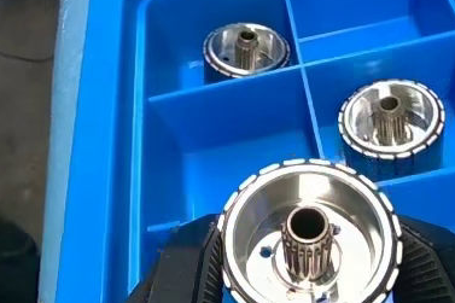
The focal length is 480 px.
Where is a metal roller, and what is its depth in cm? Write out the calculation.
Position in the image: (311, 234)
Opposite edges: (223, 261), (401, 246)
Span in the image = sqrt((401 - 223)^2 + (261 - 246)^2) = 179 px
Real span ≈ 3.3 cm
Distance = focal length * real span / span in the image = 480 * 3.3 / 179 = 8.8 cm
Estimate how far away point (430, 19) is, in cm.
18.1
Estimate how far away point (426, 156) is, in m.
0.15
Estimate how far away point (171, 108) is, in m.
0.16
